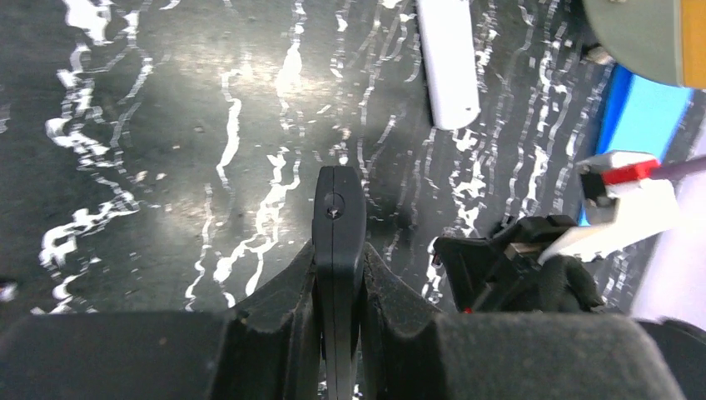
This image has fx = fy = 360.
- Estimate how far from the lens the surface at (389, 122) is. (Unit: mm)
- That's 315 mm.
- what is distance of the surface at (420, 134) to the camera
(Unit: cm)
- About 33.4 cm from the camera.
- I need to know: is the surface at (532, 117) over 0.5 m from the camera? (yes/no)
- No.
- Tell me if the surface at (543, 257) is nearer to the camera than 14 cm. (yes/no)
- No.
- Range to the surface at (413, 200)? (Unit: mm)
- Its depth is about 352 mm.
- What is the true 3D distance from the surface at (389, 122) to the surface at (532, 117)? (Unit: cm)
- They're about 19.1 cm apart.
